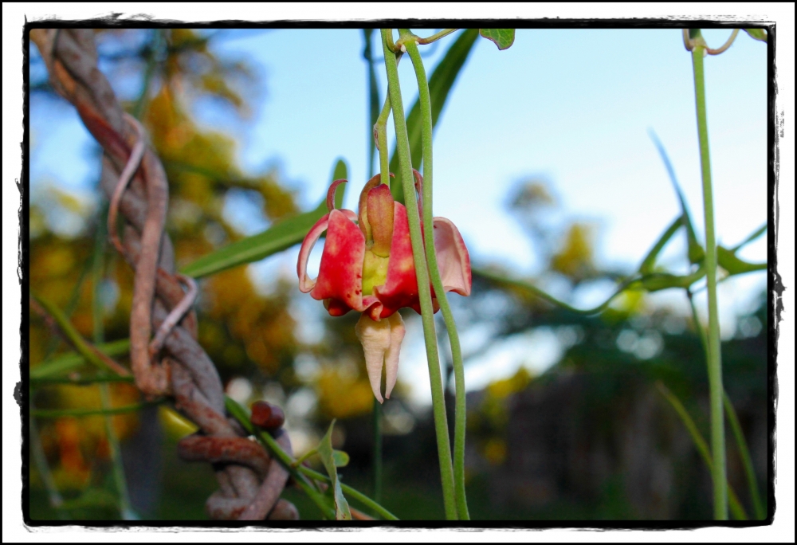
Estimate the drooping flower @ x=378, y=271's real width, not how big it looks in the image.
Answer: 0.9 inches
